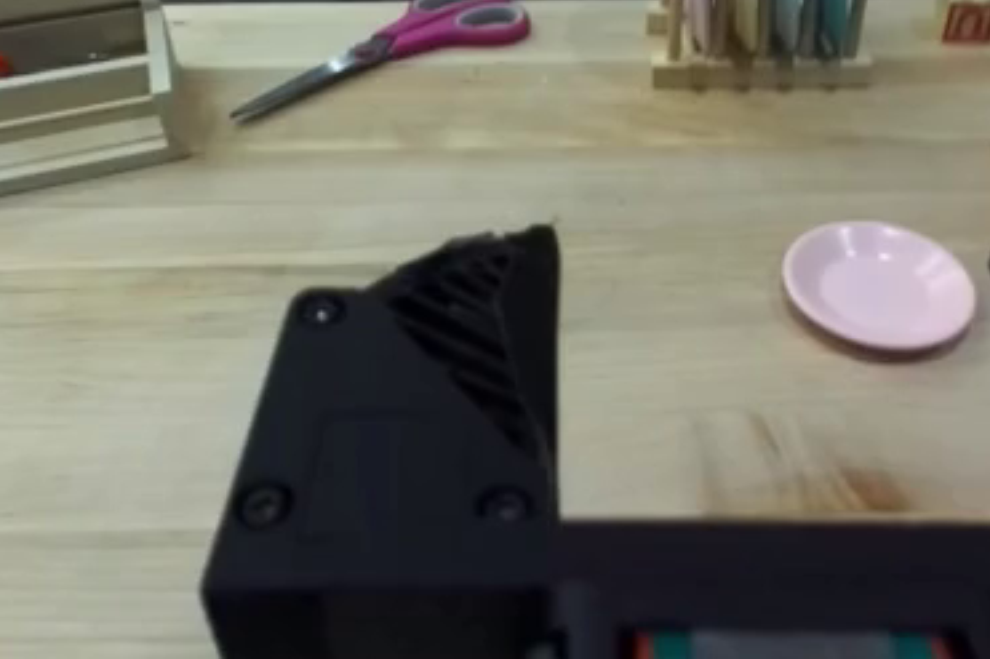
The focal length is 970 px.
Question: Tell me if the pink plate at (873, 281) would slide into a 2 inches opening without touching the sides. Format: JSON
Answer: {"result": false}

